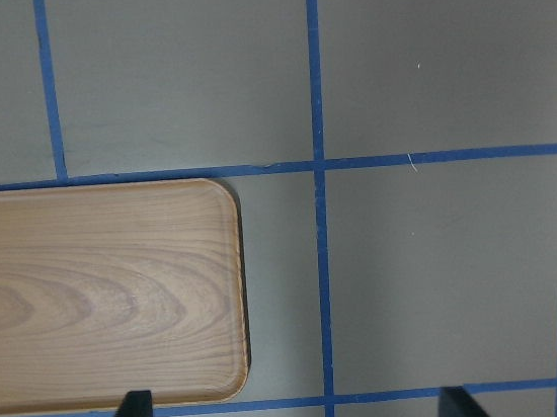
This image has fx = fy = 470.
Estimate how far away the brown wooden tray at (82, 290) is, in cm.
47.9
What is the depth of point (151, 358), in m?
0.472
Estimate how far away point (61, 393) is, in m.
0.477
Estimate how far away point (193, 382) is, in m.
0.477
